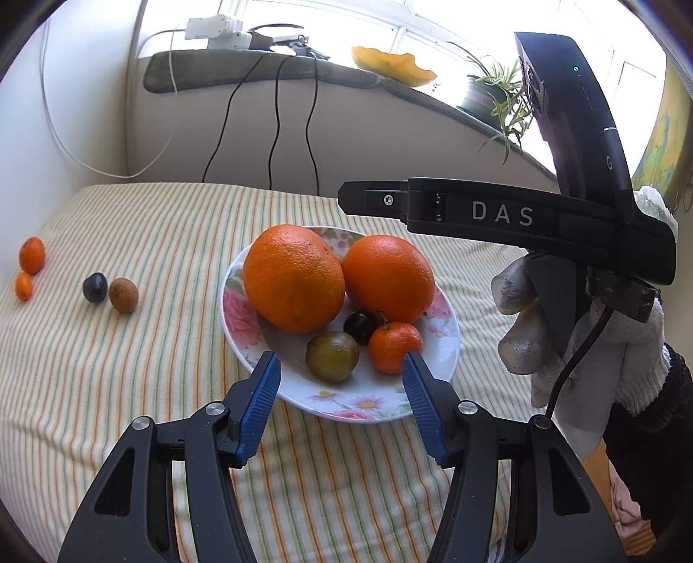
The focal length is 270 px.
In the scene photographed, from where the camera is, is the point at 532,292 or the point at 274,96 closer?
the point at 532,292

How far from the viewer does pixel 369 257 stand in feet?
0.62

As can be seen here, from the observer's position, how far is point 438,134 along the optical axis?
453 millimetres

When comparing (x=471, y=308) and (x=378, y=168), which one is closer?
(x=471, y=308)

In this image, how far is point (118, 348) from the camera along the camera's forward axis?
5.34 inches

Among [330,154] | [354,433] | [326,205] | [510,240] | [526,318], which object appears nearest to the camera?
[510,240]

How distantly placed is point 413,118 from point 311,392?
1.640 feet

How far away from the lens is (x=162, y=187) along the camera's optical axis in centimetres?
27.6

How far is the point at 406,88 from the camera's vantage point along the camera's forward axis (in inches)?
15.01

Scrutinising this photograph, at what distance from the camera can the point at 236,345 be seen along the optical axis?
0.14m

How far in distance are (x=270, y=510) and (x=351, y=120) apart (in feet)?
1.72

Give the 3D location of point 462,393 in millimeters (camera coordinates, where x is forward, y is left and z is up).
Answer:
(192, -99, -88)

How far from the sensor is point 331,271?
16.0 cm

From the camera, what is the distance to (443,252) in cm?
34.3

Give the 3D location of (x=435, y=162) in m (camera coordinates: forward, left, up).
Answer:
(0.496, -0.199, 0.266)

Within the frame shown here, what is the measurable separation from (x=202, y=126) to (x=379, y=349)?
1.490 feet

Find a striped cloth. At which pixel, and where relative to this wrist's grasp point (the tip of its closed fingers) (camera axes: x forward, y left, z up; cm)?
(129, 389), offset (-1.0, 13.6, -3.1)

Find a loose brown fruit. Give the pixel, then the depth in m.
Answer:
(123, 296), 0.147 m

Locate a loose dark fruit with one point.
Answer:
(95, 286)

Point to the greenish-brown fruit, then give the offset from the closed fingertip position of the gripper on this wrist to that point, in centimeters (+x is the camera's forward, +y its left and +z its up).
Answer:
(332, 357), offset (2.3, 0.6, -0.7)

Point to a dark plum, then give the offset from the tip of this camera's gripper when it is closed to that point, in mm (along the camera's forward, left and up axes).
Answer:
(359, 325), offset (59, -12, 7)

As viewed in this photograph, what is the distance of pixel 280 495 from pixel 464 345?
7.94 inches

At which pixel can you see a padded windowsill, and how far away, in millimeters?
(259,72), 313 millimeters
